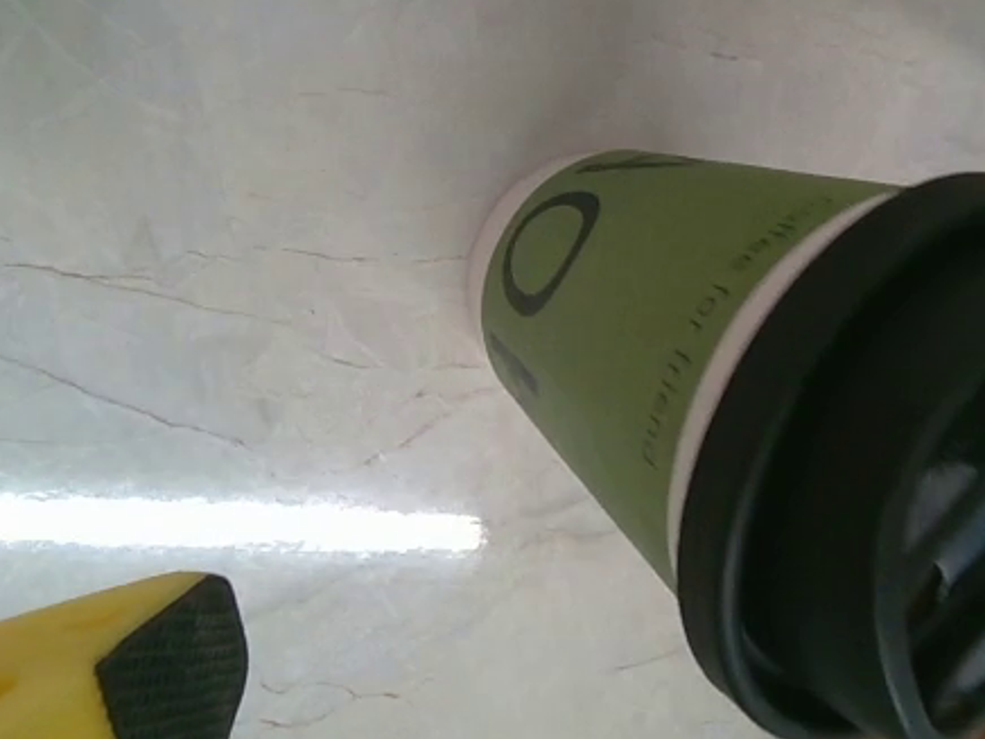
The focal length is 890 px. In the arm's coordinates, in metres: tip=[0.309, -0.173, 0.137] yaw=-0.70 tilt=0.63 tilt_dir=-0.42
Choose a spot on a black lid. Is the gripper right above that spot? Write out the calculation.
Black lid: pixel (961, 362)
Going straight down, the gripper lands at: (303, 323)
Offset right in the picture ~ 0.040 m
Offset up in the picture ~ 0.022 m, ignoring height (the point only appears below the landing spot because of the viewpoint)
Picture right, in the arm's axes = (cos(yaw), sin(yaw)) = (cos(-0.70), sin(-0.70)) = (0.765, -0.644)
Picture up, in the arm's axes = (-sin(yaw), cos(yaw)) = (0.644, 0.765)
Move = offset right * picture right + offset up * picture up = 0.040 * (0.765, -0.644) + 0.022 * (0.644, 0.765) = (0.045, -0.009) m
New position = tip + move = (0.309, -0.173) + (0.045, -0.009) = (0.354, -0.182) m
Distance to move = sqrt(0.045**2 + (-0.009)**2) = 0.046 m
Lined up (within 0.02 m)? 0.046 >= 0.02, so no
